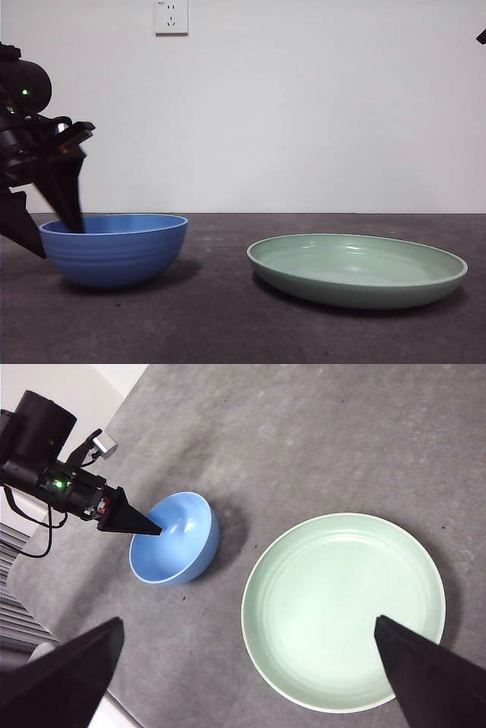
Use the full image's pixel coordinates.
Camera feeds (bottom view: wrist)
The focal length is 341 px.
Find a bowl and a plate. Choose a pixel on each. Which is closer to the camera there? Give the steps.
Bowl: at (176, 550), depth ≈ 50.2 cm
Plate: at (341, 606), depth ≈ 35.3 cm
Comparison: 35.3 < 50.2
Closer: plate
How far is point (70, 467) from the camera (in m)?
0.413
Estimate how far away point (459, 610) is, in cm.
30.7
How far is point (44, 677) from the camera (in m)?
0.083
